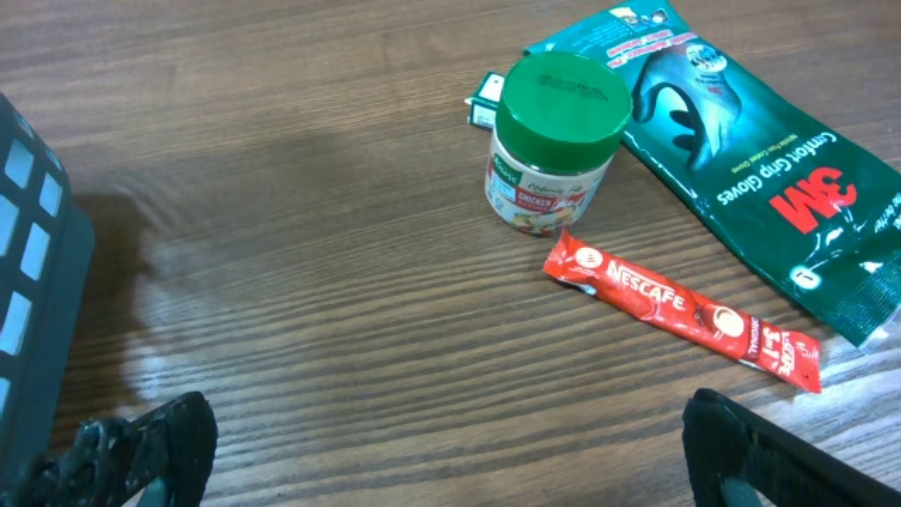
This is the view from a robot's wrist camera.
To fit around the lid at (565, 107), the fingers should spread 6 centimeters.
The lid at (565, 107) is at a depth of 22 centimeters.
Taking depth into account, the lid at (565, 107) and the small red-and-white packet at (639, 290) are 11 centimeters apart.
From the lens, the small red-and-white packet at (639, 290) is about 25 centimeters away.
